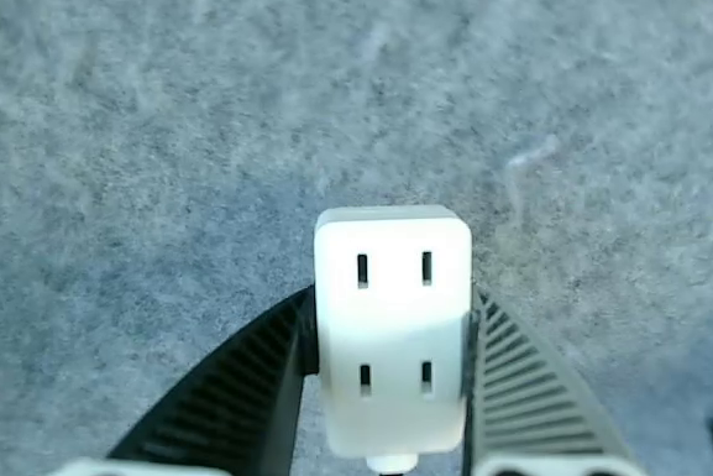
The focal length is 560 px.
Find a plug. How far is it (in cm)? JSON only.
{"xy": [393, 265], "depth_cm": 11.3}
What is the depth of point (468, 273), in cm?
11.4
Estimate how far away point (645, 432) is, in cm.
21.2
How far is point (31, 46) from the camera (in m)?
0.124
